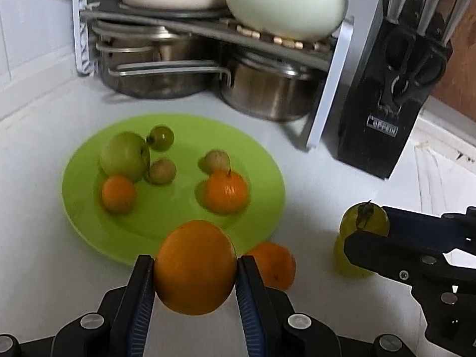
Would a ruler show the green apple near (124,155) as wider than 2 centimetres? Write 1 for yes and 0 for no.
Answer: 1
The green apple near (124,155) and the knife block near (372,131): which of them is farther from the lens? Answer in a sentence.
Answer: In this photo, of the green apple near (124,155) and the knife block near (372,131), the more distant one is the knife block.
